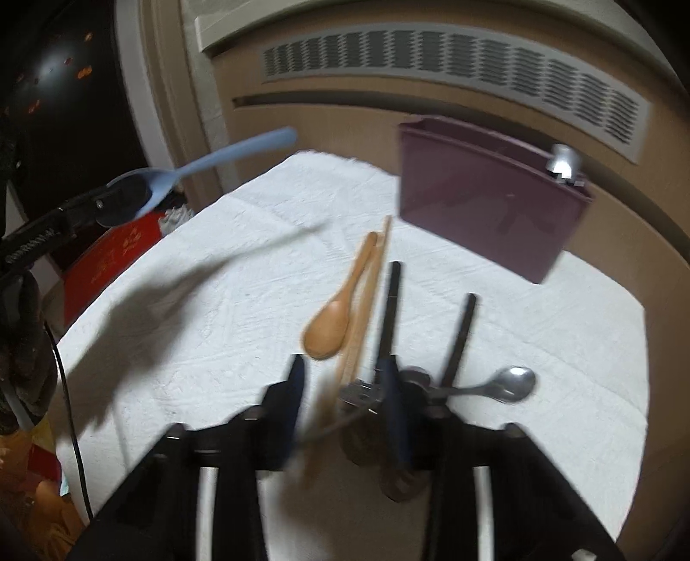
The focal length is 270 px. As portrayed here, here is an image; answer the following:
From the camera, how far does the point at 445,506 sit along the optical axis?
4.1cm

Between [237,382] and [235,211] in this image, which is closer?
[237,382]

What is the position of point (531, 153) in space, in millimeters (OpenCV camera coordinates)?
(190, -140, 192)

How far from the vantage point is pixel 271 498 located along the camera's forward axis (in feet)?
0.38

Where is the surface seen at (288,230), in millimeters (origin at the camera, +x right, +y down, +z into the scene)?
(-59, -66, 273)

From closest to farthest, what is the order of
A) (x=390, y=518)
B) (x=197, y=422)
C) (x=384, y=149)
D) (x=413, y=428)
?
1. (x=413, y=428)
2. (x=390, y=518)
3. (x=197, y=422)
4. (x=384, y=149)

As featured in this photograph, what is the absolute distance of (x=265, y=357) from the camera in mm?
181

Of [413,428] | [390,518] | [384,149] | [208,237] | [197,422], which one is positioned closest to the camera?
[413,428]

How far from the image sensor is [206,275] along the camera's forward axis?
239 mm

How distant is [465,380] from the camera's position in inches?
6.30

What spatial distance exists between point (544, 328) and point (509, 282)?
0.06 metres

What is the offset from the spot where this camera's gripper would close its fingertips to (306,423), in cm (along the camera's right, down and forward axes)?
(-2.4, 4.5, 2.0)

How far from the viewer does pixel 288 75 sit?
335 mm

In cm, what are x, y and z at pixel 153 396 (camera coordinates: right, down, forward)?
(-14.9, 8.2, 15.6)

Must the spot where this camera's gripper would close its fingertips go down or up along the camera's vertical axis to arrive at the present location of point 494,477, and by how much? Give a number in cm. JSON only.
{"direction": "down", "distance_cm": 2.1}

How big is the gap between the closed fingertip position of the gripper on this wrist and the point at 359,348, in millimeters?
52

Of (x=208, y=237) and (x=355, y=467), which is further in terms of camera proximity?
(x=208, y=237)

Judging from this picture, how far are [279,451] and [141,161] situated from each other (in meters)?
2.06

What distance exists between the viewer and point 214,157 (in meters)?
0.16

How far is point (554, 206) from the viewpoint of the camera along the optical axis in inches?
6.07

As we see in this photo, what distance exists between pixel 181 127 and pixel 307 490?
69.4 cm

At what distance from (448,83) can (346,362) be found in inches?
12.33

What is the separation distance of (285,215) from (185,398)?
0.716ft

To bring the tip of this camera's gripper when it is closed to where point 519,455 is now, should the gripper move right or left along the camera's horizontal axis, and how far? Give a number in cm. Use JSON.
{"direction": "right", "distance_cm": 4.9}

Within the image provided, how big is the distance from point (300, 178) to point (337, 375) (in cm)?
29.1

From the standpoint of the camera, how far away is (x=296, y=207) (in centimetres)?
30.1
